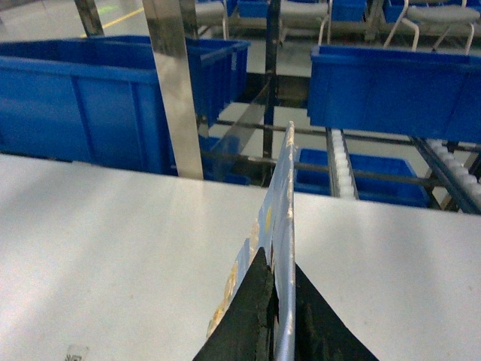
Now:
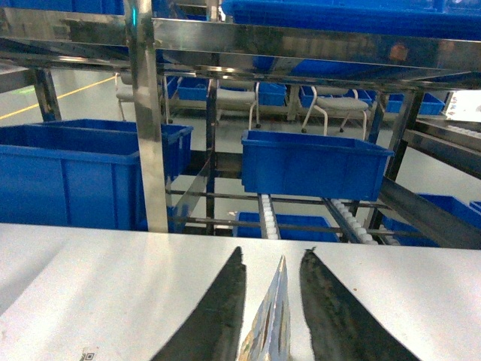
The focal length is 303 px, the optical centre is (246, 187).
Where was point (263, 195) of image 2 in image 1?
[334, 131]
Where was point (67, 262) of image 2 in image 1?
[72, 212]
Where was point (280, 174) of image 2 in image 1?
[360, 103]
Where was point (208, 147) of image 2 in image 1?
[268, 69]
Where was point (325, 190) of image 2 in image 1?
[420, 126]
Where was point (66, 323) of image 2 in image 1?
[54, 301]
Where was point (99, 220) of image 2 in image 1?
[124, 156]
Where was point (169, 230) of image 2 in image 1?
[206, 173]
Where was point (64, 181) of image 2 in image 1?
[78, 105]
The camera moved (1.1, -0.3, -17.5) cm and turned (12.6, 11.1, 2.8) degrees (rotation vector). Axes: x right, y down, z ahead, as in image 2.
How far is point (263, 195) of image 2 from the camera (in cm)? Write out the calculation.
Match in image 1: (334, 131)
Lens distortion: small
Without the rotation = (334, 131) rotated by (-12.6, -11.1, -2.8) degrees = (271, 197)
Disparity in x = 271 - 263 = 8 px, too small to triangulate
Depth ≈ 96.9 cm
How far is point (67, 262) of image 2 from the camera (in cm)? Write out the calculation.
Match in image 1: (72, 212)
Lens distortion: small
Without the rotation = (72, 212) rotated by (-12.6, -11.1, -2.8) degrees = (-26, 303)
Disparity in x = -26 - 67 = -93 px
Pixels from centre = -26 - 246 = -272 px
Depth = (focal length × move right - pixels from centre × move ahead) / disparity = (303 × 1.1 - (-272) × (-17.5)) / (-93) = (333.3 - 4760) / (-93) = -4426.7 / (-93) = 47.6 cm
